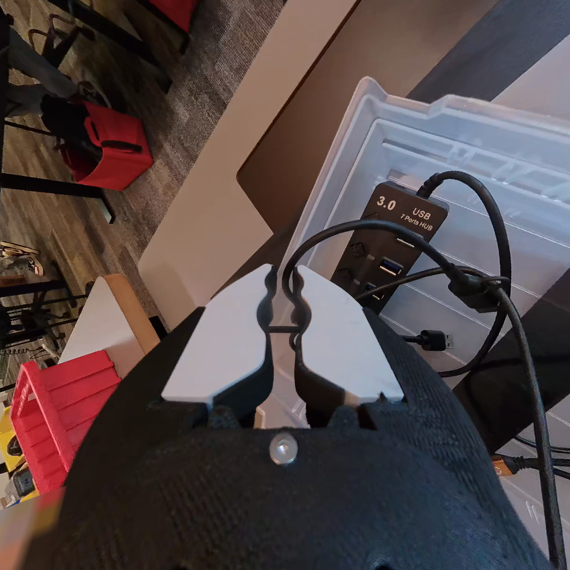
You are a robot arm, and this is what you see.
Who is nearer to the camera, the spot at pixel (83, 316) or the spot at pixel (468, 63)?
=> The spot at pixel (468, 63) is closer.
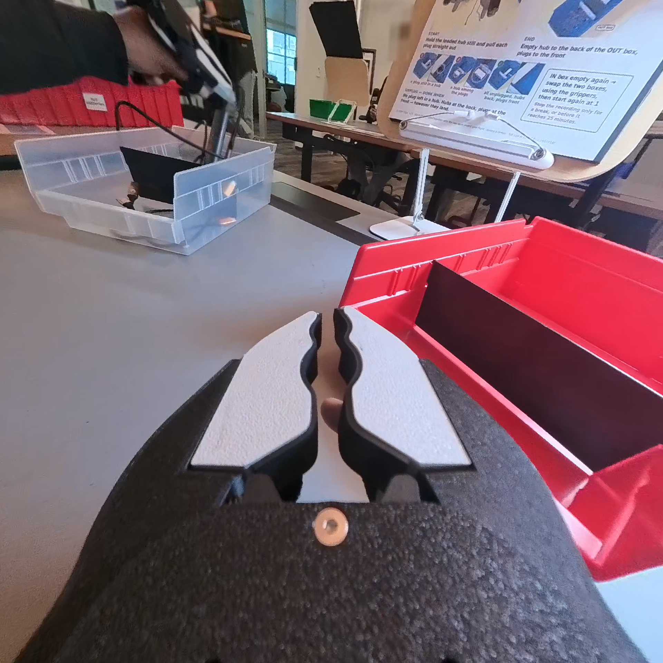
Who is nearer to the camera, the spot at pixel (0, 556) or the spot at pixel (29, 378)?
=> The spot at pixel (0, 556) is closer.
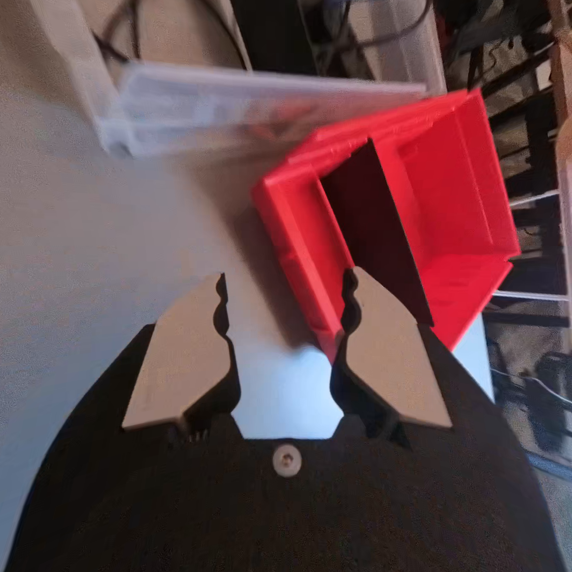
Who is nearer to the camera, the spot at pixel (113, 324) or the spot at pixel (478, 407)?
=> The spot at pixel (478, 407) is closer.
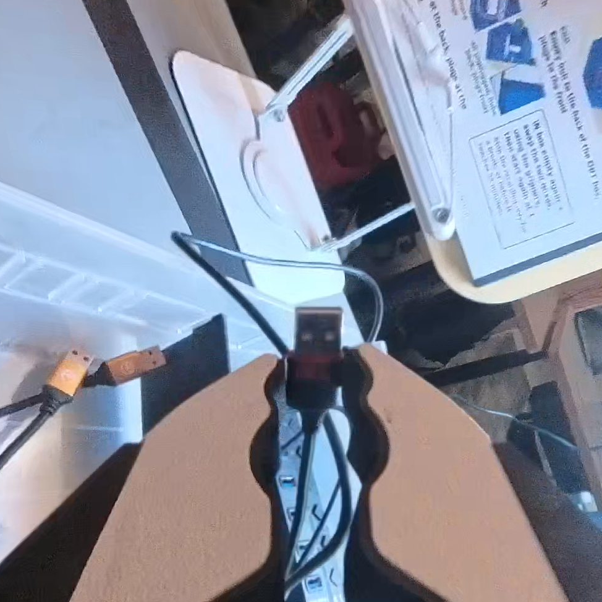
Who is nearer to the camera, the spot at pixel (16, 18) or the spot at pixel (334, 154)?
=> The spot at pixel (16, 18) is closer.
